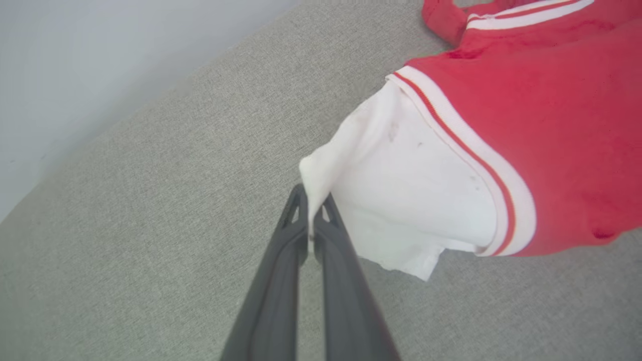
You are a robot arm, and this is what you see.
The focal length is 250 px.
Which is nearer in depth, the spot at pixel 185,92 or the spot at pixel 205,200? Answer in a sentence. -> That's the spot at pixel 205,200.
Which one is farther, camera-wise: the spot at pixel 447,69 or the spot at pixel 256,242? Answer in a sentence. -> That's the spot at pixel 256,242.
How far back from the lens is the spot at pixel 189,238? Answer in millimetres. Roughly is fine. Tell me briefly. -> 195 mm.
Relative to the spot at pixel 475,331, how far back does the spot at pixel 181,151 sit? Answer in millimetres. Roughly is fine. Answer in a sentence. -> It's 69 mm farther away.
